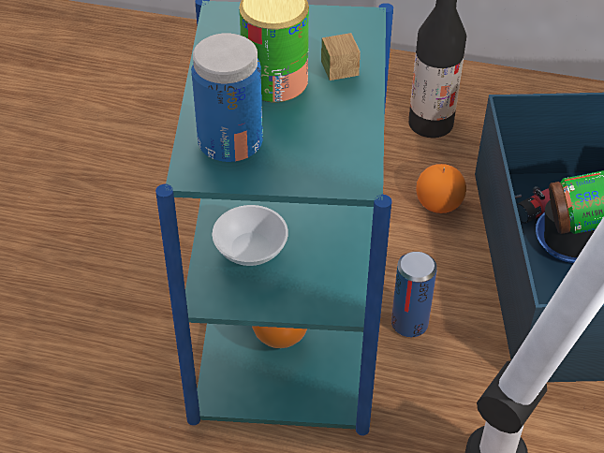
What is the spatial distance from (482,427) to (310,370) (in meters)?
0.246

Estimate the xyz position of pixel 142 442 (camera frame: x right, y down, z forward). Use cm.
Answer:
(-21.0, 28.4, 143.4)

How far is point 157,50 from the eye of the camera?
6.465ft

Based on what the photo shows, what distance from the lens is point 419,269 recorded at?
1.459 meters

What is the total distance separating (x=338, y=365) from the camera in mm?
1505

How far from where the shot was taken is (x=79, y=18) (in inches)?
79.98

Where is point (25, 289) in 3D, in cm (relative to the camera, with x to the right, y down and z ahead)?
(-40.8, 9.3, 160.2)

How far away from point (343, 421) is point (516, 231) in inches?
13.56

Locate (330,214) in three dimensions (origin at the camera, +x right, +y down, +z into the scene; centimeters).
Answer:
(3.6, -1.5, 139.7)

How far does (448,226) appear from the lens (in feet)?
5.546

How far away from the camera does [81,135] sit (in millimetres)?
1821

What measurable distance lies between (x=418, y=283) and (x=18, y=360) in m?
0.566

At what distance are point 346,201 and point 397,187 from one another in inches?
24.96

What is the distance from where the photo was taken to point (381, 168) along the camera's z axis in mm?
1147

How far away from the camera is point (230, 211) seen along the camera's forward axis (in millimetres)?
1359

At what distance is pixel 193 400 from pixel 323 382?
18.8 centimetres

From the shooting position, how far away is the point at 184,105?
1.211 metres

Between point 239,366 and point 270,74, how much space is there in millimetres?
485
